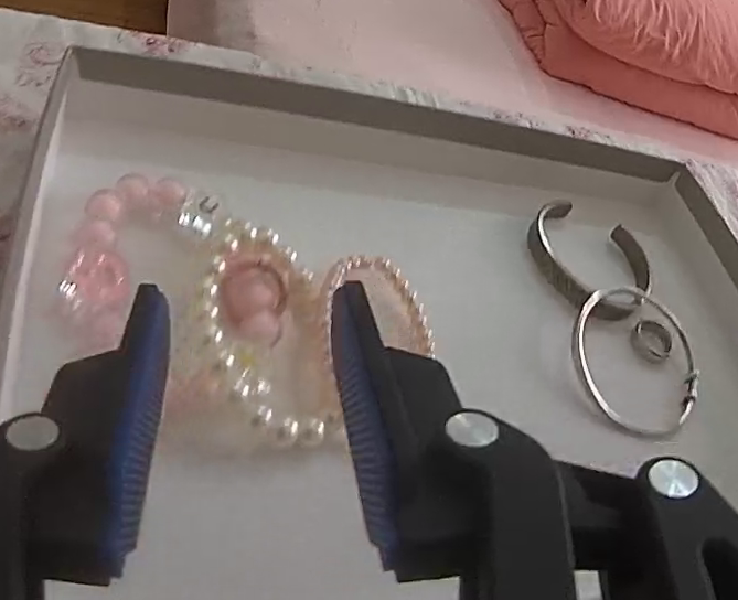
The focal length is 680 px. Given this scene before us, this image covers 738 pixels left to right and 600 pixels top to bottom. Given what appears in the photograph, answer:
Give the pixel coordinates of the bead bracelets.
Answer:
[244, 314]

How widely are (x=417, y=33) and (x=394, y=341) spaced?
0.951 meters

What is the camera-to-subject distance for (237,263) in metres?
0.214

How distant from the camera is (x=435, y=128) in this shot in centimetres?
29.1

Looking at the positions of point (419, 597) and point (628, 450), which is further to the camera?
point (628, 450)

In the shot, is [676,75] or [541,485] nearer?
[541,485]

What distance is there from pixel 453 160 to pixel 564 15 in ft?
3.278

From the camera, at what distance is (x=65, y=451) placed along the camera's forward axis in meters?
0.074

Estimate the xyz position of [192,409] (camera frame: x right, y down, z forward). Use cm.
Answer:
(-4.9, 3.3, 19.0)

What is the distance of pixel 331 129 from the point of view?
0.904 ft

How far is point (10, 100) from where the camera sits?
0.237m

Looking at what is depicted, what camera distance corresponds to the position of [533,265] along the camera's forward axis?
0.294m

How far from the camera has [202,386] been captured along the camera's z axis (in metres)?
0.187

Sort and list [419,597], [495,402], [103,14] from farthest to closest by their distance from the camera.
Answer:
[103,14] → [495,402] → [419,597]

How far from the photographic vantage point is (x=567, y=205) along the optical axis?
0.317m

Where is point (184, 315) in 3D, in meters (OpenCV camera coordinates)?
(-0.056, 0.006, 0.204)

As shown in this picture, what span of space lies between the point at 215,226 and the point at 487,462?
0.165 meters

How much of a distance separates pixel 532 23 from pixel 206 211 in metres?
1.178
